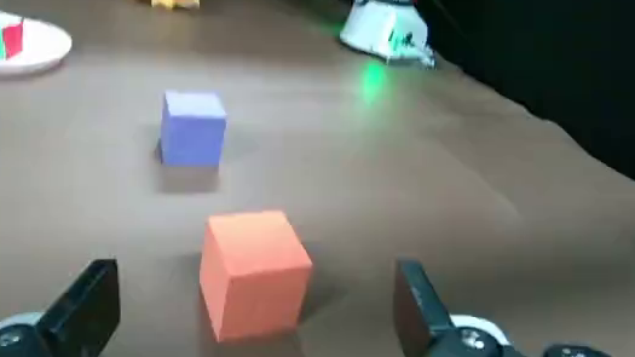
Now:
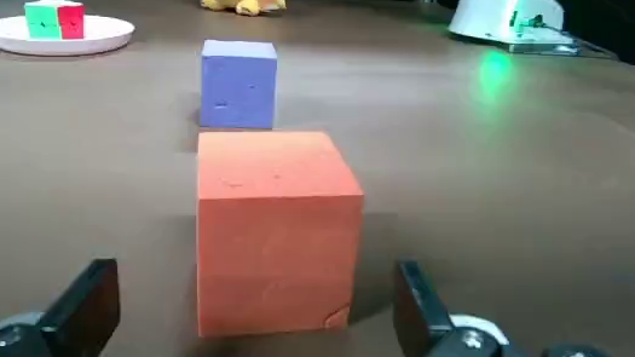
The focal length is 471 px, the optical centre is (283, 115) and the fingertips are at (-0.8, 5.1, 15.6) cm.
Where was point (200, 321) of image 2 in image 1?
[218, 334]
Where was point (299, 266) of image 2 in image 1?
[275, 303]
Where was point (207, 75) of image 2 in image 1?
[170, 130]
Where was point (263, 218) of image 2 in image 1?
[260, 282]
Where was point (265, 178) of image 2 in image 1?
[258, 257]
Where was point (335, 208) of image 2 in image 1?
[297, 273]
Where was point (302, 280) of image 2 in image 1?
[276, 309]
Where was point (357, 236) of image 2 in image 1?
[306, 284]
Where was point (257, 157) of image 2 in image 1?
[249, 239]
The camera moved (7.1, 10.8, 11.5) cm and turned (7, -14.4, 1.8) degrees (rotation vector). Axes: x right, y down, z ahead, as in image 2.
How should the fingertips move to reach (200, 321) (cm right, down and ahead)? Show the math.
Same point in image 1: (218, 334)
Lens distortion: small
Without the rotation = (218, 334) rotated by (-7, 14.4, -1.8) degrees = (345, 409)
Shift in x = 345 - 200 = 145 px
Pixels from centre = 345 - 283 = 62 px
Depth = (focal length * move right - pixels from centre * move ahead) / shift = (471 * 7.1 - 62 * 11.5) / 145 = (3344.1 - 713) / 145 = 2631.1 / 145 = 18.1 cm
Right of the camera = (x - centre x) * depth / focal length = (200 - 283) * 18.1 / 471 = -3.2 cm
Down from the camera = (y - centre y) * depth / focal length = (321 - 115) * 18.1 / 471 = 7.9 cm
From the fingertips = (right, down, depth) - fingertips = (-3.2, 7.9, 18.1) - (-0.8, 5.1, 15.6) = (-2.4, 2.8, 2.5) cm
Between the fingers? no
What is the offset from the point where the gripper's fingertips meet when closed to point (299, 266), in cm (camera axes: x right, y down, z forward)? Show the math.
Same point in image 1: (275, 303)
Lens distortion: small
Without the rotation = (275, 303) rotated by (-7, 14.4, -1.8) degrees = (406, 379)
Shift in y = 379 - 266 = 113 px
Pixels from centre = 379 - 115 = 264 px
Depth = (focal length * move down - pixels from centre * move ahead) / shift = (471 * 10.8 - 264 * 11.5) / 113 = (5086.8 - 3036) / 113 = 2050.8 / 113 = 18.1 cm
Right of the camera = (x - centre x) * depth / focal length = (299 - 283) * 18.1 / 471 = 0.6 cm
Down from the camera = (y - centre y) * depth / focal length = (266 - 115) * 18.1 / 471 = 5.8 cm
From the fingertips = (right, down, depth) - fingertips = (0.6, 5.8, 18.1) - (-0.8, 5.1, 15.6) = (1.4, 0.7, 2.5) cm
Between the fingers? no
